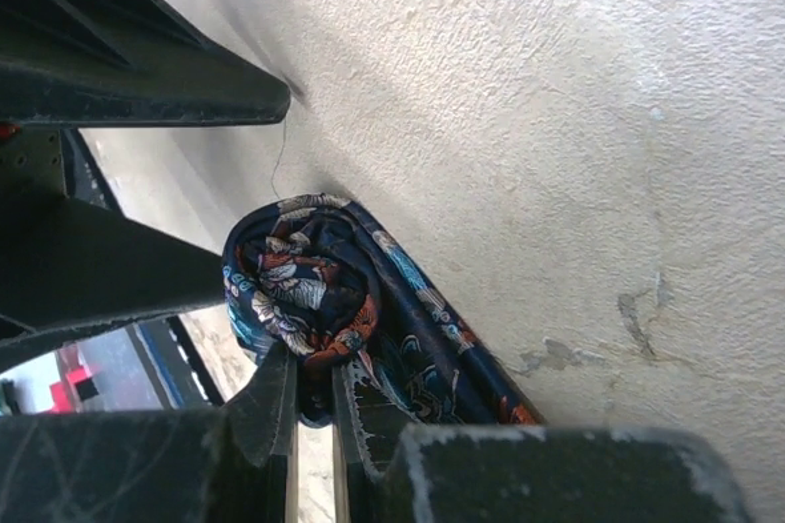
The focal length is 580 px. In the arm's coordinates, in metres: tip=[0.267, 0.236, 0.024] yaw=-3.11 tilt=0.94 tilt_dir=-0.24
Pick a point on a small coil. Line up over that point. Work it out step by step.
Small coil: pixel (306, 276)
Spot straight below the gripper: (384, 317)
Error right in the image ≈ -0.004 m
Error up in the image ≈ 0.021 m
Image right, in the arm's axes = (cos(yaw), sin(yaw)) = (cos(-3.11), sin(-3.11)) = (-1.000, -0.032)
Image up, in the arm's axes = (-sin(yaw), cos(yaw)) = (0.032, -1.000)
Move = error right · image right + error up · image up = -0.004 · (-1.000, -0.032) + 0.021 · (0.032, -1.000) = (0.005, -0.021) m
Target = tip + move = (0.267, 0.236) + (0.005, -0.021) = (0.272, 0.215) m
Distance to move = √(0.005² + (-0.021)²) = 0.022 m
Lined up to begin with (within 0.02 m)? 0.022 ≥ 0.02, so no
